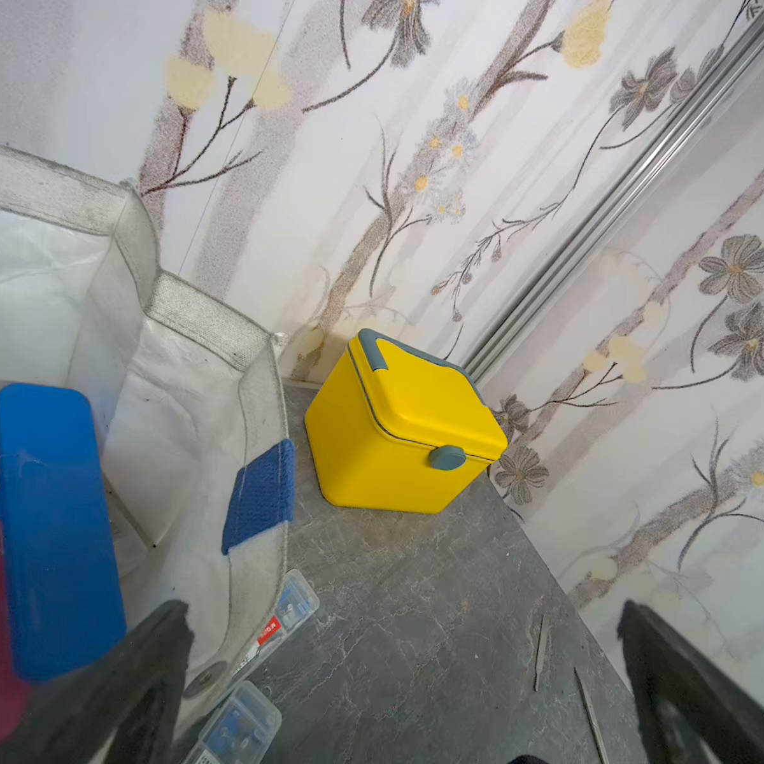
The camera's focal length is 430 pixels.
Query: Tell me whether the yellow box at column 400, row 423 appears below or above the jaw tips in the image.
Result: Above
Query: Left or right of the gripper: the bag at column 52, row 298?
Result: Left
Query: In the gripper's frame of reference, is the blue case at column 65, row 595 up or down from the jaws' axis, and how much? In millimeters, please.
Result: 105 mm down
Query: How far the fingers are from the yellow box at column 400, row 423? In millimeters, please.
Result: Roughly 342 mm
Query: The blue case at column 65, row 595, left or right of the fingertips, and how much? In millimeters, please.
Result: 176 mm to the left
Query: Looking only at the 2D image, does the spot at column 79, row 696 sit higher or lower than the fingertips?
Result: Lower
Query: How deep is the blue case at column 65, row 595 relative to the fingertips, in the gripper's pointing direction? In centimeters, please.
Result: Roughly 8.7 cm
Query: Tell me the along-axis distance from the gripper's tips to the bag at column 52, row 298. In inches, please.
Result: Roughly 7.1 in
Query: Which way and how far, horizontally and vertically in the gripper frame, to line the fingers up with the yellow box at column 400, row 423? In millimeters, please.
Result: 3 mm to the left, then 148 mm down
